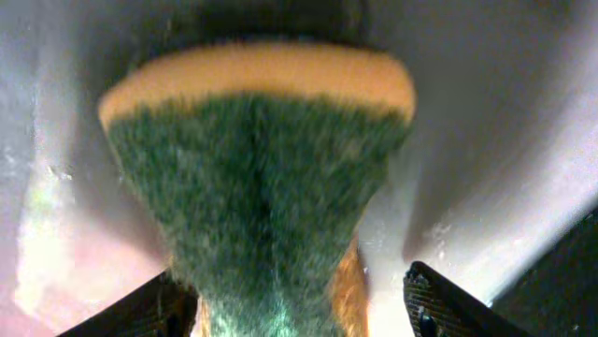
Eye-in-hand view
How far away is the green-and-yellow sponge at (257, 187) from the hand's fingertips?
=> 45 mm.
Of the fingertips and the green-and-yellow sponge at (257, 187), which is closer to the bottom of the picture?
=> The fingertips.
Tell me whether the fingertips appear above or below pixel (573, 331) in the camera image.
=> Above.
